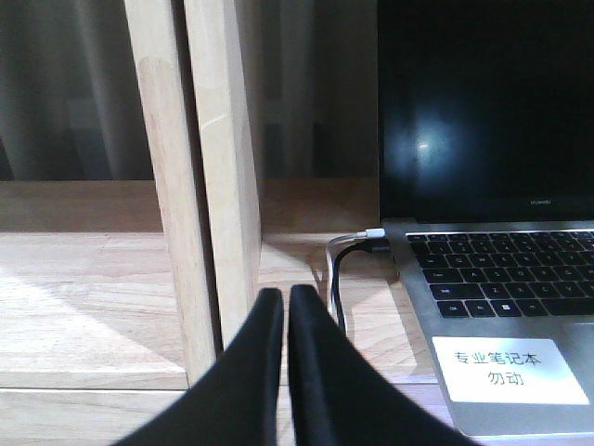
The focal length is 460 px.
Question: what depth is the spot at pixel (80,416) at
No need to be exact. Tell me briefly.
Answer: Maybe 13 inches.

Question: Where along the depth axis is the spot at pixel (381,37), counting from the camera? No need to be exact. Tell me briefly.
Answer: About 16 inches from the camera.

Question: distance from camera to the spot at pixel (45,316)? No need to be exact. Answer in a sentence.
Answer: Its depth is about 14 inches.

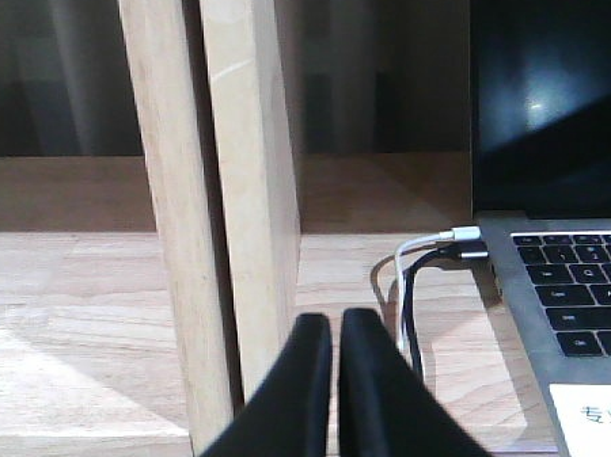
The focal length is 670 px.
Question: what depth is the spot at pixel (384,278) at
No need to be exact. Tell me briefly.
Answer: Maybe 16 inches.

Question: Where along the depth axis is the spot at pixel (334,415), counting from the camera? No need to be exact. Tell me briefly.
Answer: About 11 inches from the camera.

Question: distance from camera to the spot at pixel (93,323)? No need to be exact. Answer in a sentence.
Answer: Its depth is about 15 inches.

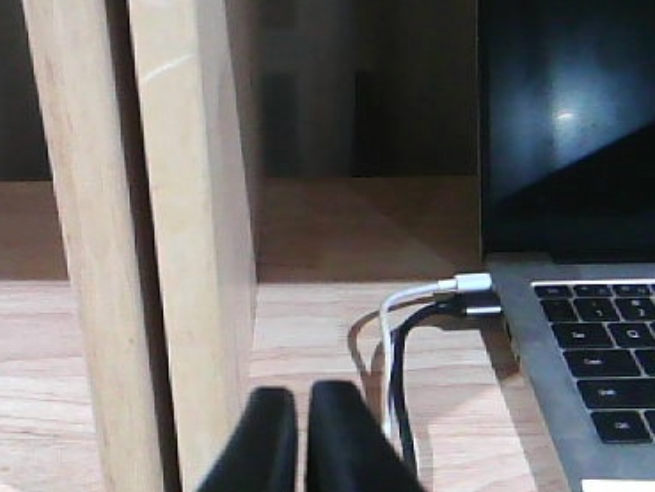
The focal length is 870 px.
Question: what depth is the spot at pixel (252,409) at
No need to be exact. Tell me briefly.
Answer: Maybe 4 inches.

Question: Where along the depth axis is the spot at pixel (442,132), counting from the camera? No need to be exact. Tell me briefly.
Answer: About 25 inches from the camera.

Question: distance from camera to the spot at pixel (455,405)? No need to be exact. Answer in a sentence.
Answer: Its depth is about 14 inches.

